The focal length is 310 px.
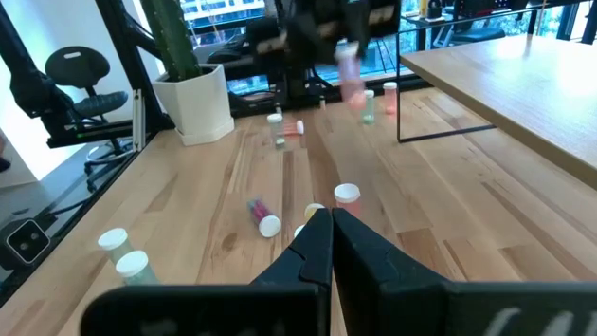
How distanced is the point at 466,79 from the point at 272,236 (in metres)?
0.281

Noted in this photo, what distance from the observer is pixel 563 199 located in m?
0.347

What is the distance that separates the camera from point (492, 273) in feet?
0.926

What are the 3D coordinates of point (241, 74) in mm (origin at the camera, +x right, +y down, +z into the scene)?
(-202, -331, 1094)

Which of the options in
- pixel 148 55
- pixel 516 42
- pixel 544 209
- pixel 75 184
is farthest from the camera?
pixel 75 184

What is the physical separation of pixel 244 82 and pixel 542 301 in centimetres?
110.1

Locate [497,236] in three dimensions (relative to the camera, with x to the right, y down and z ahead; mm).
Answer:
(211, 73, 318)

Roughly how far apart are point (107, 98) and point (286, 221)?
2.613m

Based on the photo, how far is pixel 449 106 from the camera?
62.6 centimetres

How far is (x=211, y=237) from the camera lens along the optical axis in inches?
15.45

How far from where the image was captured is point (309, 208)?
0.381 m

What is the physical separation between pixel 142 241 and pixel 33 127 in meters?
3.075

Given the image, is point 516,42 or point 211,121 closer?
point 516,42

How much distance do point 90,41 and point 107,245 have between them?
130.53 inches

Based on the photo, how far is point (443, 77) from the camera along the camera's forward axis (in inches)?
13.30

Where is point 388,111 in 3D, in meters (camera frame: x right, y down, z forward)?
(0.190, -0.119, 0.645)

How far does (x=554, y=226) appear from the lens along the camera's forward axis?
1.041ft

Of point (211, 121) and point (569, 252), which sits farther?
point (211, 121)

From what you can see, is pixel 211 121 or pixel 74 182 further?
pixel 74 182

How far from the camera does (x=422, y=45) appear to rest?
2.400 metres

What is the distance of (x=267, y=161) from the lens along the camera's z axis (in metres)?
0.543

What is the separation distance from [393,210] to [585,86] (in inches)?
8.53

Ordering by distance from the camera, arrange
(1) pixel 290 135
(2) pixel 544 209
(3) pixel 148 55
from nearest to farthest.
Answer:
1. (2) pixel 544 209
2. (1) pixel 290 135
3. (3) pixel 148 55
